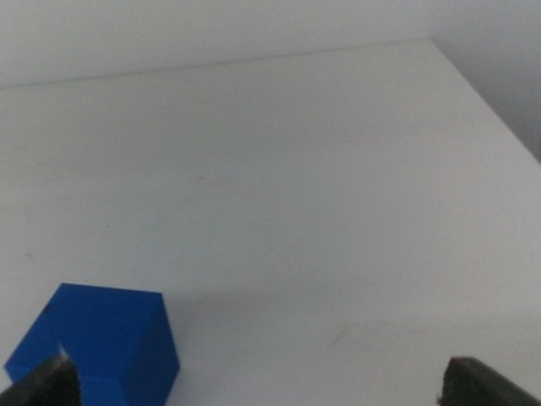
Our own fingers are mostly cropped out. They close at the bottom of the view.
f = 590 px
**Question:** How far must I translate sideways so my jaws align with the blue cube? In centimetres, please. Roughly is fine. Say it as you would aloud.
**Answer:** Left by six centimetres

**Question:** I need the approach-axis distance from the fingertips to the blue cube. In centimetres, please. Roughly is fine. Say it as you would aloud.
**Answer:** Twelve centimetres

